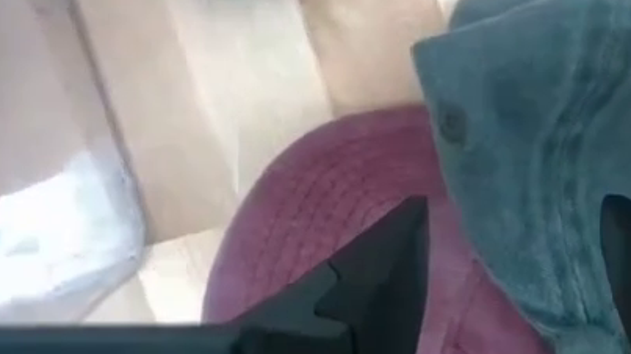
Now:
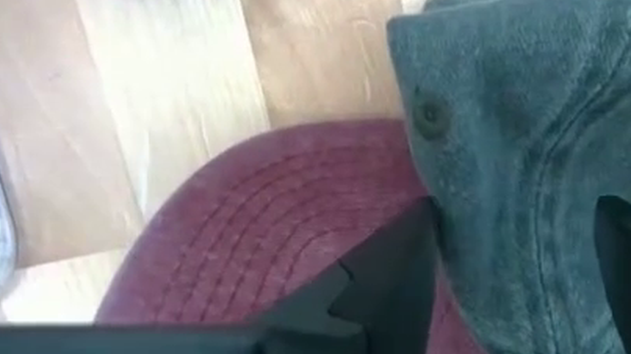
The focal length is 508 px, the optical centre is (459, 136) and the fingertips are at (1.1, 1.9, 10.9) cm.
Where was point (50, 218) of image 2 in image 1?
[168, 203]
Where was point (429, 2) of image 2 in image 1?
[457, 9]
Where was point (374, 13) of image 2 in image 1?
[415, 11]
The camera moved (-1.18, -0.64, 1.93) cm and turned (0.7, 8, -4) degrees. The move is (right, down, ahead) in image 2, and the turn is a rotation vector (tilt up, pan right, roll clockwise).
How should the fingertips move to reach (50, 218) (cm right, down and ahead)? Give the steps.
Match in image 1: (168, 203)
Lens distortion: small
Corrected for the turn = (168, 203) rotated by (-0.7, -8, 4) degrees = (60, 191)
Disparity in y = 191 - 218 = -27 px
Pixels from centre = 191 - 136 = 55 px
Depth = (focal length · move down - pixels from centre · move ahead) / disparity = (508 · (-0.64) - 55 · 1.93) / (-27) = (-325.12 - 106.15) / (-27) = -431.27 / (-27) = 16.0 cm
Right of the camera ≈ -13.1 cm
Down from the camera ≈ 2.6 cm
From the fingertips = (right, down, depth) - fingertips = (-13.1, 2.6, 16.0) - (1.1, 1.9, 10.9) = (-14.2, 0.7, 5.1) cm
Between the fingers? no
